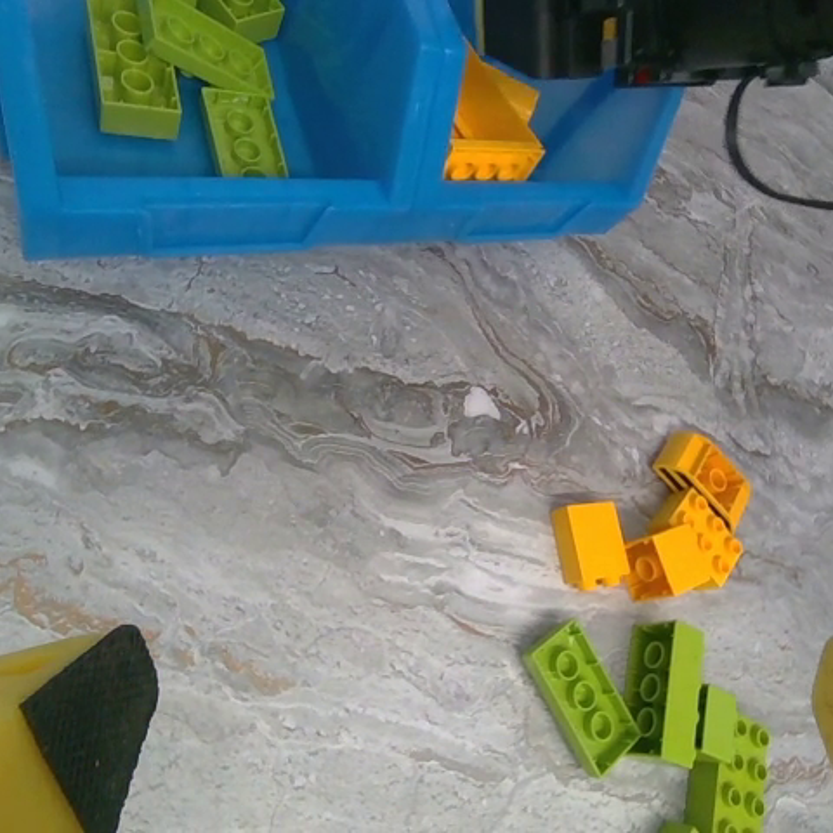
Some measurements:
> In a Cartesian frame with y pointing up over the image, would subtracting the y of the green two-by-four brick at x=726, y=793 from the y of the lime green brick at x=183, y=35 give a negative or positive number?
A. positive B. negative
A
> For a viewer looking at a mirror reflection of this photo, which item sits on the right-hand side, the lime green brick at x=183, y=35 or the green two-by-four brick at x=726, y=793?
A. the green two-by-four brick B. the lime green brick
B
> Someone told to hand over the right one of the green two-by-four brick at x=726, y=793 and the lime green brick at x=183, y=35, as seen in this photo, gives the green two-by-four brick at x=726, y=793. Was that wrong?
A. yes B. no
B
